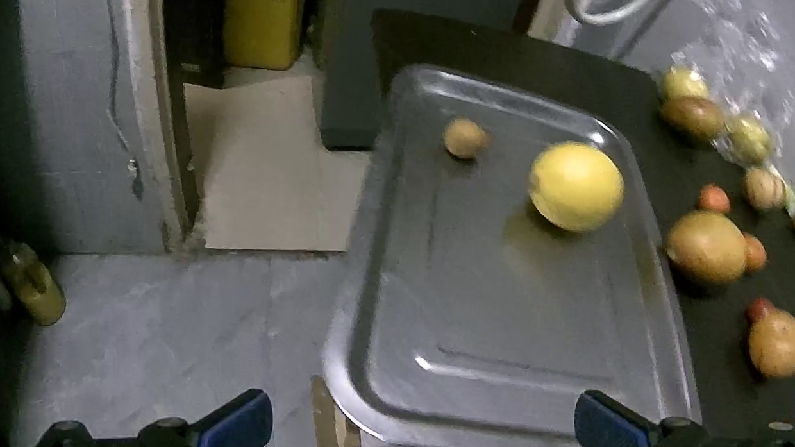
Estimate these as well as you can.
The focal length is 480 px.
- the big yellow fruit seen at (x=576, y=187) → the steel tray seen at (x=483, y=348) length (inches): 4
- width of the small brown fruit seen at (x=464, y=138) in scene (inches): 1
- direct distance the large tan fruit seen at (x=705, y=246)–the round orange-brown fruit seen at (x=776, y=342) (inches): 3
